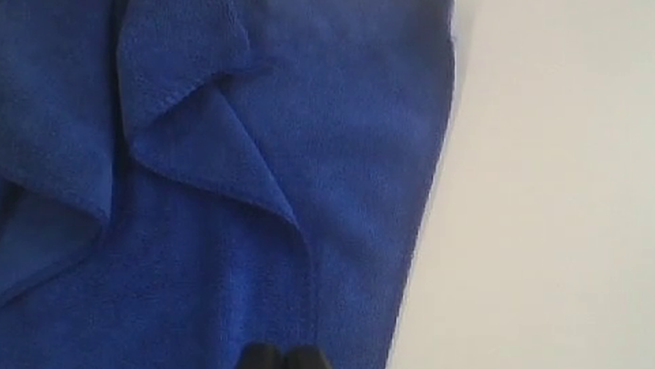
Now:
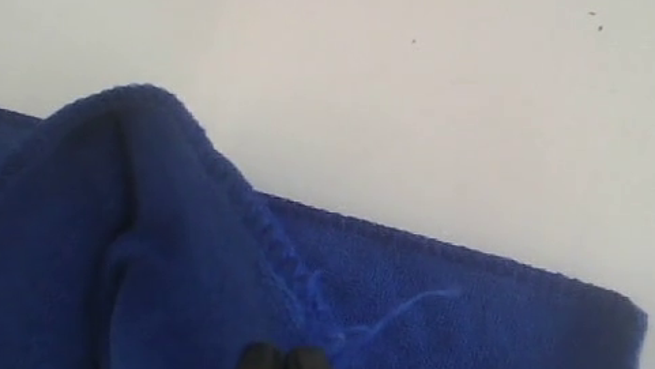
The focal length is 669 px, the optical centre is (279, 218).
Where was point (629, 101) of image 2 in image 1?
out of view
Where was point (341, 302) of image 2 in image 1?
[276, 19]
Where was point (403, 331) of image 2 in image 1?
[316, 32]
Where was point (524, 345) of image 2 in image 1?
[388, 30]
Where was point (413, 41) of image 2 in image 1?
out of view
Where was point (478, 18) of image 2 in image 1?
out of view
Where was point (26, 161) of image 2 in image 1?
out of view
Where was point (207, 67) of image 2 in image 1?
out of view
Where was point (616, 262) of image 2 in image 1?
out of view
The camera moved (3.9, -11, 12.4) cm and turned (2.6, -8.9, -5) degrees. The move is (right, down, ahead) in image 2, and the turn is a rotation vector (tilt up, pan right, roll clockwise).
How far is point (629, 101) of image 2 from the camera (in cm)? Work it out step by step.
Match in image 1: out of view, so can't triangulate
Estimated depth ≈ 22.2 cm
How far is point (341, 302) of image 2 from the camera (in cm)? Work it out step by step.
Match in image 1: (276, 19)
Lens distortion: small
Corrected for the turn = (276, 19) rotated by (-2.6, 8.9, 5) degrees = (396, 54)
Disparity in y = 54 − 302 = -248 px
Pixels from centre = 54 − 218 = -164 px
Depth = (focal length × move down − pixels from centre × move ahead) ÷ disparity = (669 × (-11) − (-164) × 12.4) ÷ (-248) = (-7359 − (-2033.6)) ÷ (-248) = -5325.4 ÷ (-248) = 21.5 cm
